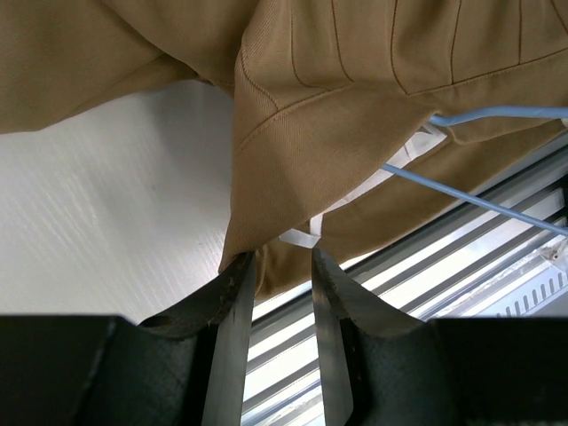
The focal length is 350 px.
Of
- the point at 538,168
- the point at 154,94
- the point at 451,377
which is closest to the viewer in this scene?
the point at 451,377

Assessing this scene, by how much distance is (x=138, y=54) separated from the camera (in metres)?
0.17

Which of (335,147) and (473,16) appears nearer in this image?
(335,147)

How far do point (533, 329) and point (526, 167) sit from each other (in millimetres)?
334

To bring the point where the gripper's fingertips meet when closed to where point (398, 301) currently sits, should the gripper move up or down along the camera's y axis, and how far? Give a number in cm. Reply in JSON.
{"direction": "down", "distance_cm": 5.3}

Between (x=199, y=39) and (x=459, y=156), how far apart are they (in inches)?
7.07

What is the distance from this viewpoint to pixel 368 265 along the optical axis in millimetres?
271

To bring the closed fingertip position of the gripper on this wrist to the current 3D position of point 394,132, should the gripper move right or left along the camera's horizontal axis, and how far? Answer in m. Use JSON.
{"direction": "right", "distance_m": 0.055}

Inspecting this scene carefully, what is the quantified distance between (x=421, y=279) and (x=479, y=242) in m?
0.06

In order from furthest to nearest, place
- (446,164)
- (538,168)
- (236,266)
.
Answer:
(538,168), (446,164), (236,266)

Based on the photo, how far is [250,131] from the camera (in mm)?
148

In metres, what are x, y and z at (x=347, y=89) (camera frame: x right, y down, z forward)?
(0.030, -0.063, 0.172)

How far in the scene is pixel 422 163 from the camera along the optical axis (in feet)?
0.75

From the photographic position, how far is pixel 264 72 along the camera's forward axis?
154mm

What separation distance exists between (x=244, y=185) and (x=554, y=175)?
0.31 meters

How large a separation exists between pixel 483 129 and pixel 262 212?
0.17m

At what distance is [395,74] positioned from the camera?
0.20m

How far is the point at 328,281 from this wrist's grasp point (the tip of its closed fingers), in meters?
0.05

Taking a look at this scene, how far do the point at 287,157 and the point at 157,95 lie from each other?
0.10 m

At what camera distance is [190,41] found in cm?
16.0

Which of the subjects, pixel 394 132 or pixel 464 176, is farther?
pixel 464 176

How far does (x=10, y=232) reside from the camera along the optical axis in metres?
0.18

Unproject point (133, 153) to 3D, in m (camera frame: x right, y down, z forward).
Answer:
(-0.087, -0.035, 0.196)

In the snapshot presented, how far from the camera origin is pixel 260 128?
146 mm

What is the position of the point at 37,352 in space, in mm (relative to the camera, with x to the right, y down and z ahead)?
(-24, 13, 32)

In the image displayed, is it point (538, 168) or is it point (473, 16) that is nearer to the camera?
point (473, 16)

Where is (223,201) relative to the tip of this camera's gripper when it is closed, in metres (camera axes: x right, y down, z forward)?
(-0.038, -0.026, 0.069)
